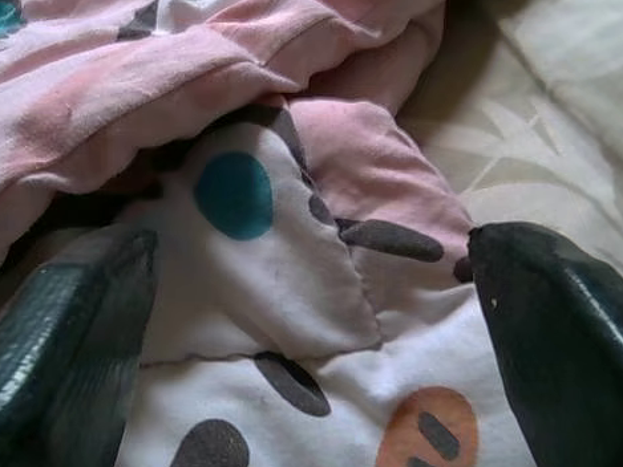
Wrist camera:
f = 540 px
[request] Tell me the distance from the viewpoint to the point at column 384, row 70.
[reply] 17.3 cm
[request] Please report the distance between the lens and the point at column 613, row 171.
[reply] 15.7 cm
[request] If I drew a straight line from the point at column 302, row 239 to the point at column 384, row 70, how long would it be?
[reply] 7.1 cm
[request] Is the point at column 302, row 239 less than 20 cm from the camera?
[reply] Yes
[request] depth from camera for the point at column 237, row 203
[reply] 14.0 cm
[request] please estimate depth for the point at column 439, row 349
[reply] 12.8 cm
